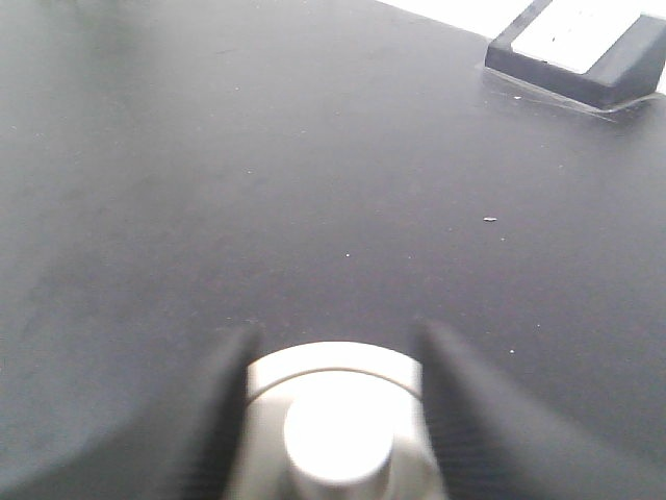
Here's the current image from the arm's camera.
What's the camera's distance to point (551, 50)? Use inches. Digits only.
20

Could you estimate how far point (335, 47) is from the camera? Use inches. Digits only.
24

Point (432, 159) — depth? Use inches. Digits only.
16

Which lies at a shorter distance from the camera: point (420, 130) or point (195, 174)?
point (195, 174)

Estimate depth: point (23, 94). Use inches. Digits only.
19

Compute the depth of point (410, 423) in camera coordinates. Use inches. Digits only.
4

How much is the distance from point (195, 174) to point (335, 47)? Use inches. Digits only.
12

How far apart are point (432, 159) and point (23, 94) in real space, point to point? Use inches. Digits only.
15

